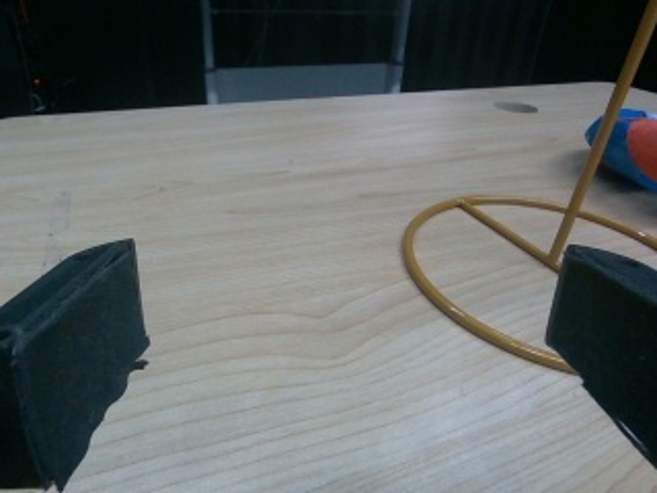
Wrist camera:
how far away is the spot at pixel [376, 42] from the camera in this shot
About 203.5 cm.

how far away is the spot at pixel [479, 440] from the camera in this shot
About 15.6 cm.

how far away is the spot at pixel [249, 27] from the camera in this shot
About 173.5 cm.

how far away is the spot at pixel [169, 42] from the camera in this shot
About 147.7 cm.

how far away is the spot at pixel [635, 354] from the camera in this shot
About 7.6 cm.

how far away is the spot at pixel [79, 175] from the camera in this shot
About 31.5 cm.

